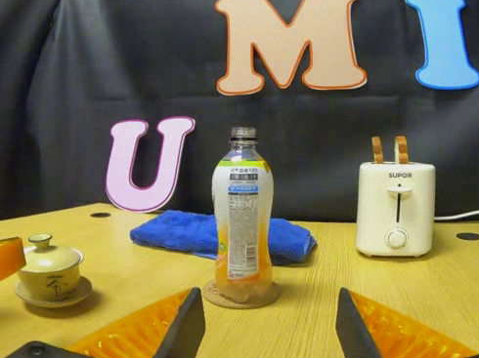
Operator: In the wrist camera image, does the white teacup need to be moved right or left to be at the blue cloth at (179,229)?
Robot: right
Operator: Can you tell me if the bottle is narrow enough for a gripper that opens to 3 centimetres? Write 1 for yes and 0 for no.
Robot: 0
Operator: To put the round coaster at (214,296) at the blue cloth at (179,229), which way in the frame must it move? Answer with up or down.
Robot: up
